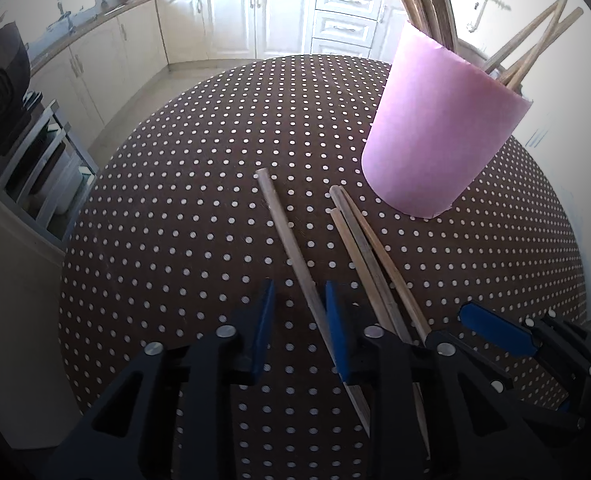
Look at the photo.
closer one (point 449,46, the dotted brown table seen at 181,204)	point 449,46
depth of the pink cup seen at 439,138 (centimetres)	9.4
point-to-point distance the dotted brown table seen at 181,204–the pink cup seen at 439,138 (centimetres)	15.5
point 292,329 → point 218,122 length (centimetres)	16.9
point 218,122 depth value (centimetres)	18.0
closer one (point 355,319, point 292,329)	point 355,319
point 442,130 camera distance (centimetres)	9.0
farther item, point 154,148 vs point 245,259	point 154,148
